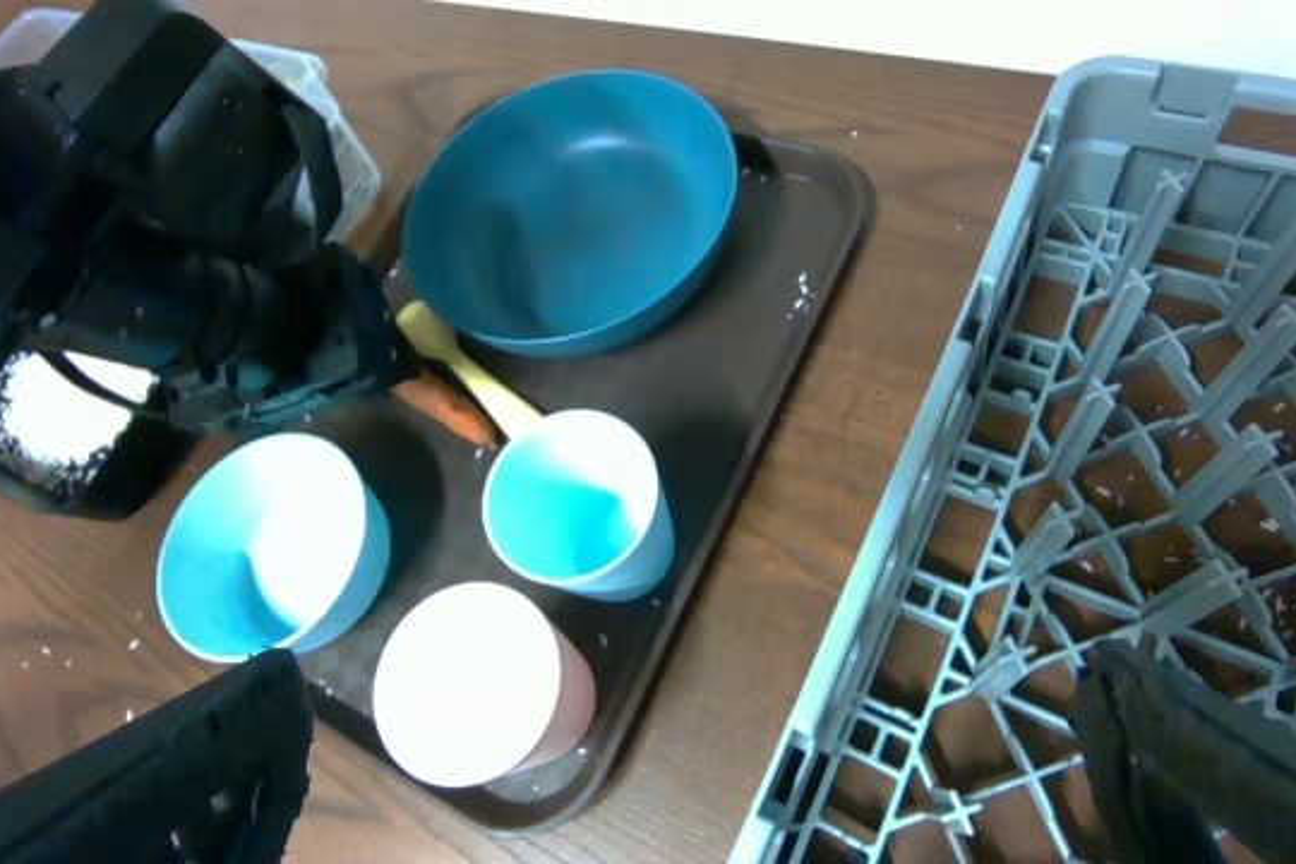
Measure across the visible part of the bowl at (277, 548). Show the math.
Physical size: about 12.2 cm
Edges: (162, 548), (387, 548)
Apparent size = 387 - 162 = 225 px
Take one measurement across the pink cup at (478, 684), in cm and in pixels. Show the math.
Physical size: about 7.6 cm
Edges: (448, 588), (507, 773)
Apparent size = sqrt((507 - 448)^2 + (773 - 588)^2) = 194 px
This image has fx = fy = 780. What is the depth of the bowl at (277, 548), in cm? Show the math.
Depth = focal length * physical size / apparent size = 780 * 12.2 / 225 = 42.3 cm
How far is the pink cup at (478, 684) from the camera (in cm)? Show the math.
Depth = focal length * physical size / apparent size = 780 * 7.6 / 194 = 30.6 cm
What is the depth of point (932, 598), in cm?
34.7
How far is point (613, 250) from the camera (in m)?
0.48
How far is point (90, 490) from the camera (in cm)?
45.2
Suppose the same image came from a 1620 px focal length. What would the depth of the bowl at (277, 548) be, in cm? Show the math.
Depth = focal length * physical size / apparent size = 1620 * 12.2 / 225 = 87.8 cm
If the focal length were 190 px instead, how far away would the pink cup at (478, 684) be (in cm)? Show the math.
Depth = focal length * physical size / apparent size = 190 * 7.6 / 194 = 7.4 cm
